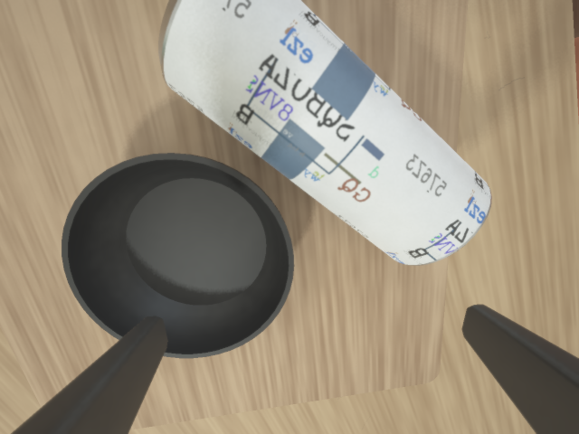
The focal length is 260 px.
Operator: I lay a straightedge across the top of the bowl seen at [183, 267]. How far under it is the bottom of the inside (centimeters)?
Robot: 2.5
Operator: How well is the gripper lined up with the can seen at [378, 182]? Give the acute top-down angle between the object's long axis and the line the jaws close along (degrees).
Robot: 39
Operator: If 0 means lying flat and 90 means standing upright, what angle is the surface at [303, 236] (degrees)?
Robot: 0
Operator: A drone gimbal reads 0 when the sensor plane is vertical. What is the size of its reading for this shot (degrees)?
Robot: 73
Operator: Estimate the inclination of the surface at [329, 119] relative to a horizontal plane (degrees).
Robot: 3
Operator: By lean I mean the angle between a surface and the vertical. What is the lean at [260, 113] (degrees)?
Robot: 58
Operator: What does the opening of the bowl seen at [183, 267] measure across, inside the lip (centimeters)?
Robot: 9.5
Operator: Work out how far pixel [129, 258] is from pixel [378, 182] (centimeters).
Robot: 13.1
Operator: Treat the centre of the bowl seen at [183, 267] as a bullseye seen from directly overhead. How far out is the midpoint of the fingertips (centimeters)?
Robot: 5.5
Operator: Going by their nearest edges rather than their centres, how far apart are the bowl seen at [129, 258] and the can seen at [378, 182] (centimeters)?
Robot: 1.0
